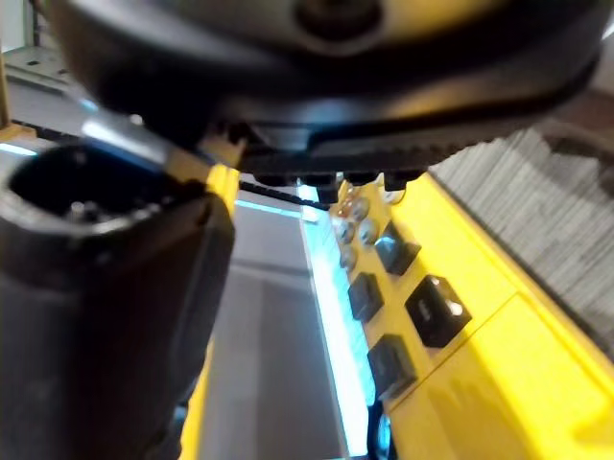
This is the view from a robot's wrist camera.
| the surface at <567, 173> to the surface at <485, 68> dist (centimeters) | 83.6 |
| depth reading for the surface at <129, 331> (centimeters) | 4.8 |
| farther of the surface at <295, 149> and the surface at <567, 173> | surface at <567, 173> |
